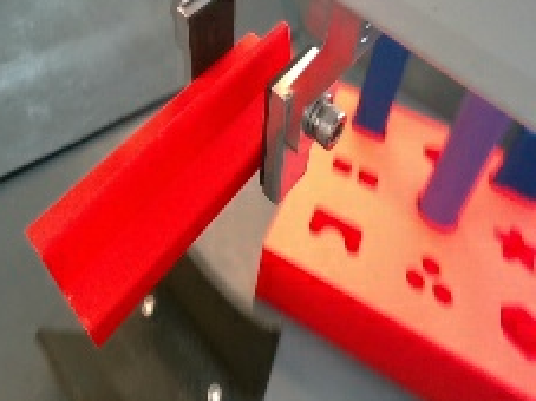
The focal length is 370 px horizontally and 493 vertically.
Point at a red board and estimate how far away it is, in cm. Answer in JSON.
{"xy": [350, 255], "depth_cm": 28.6}
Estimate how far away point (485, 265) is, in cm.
29.4
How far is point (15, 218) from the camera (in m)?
0.341
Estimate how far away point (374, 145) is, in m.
0.374
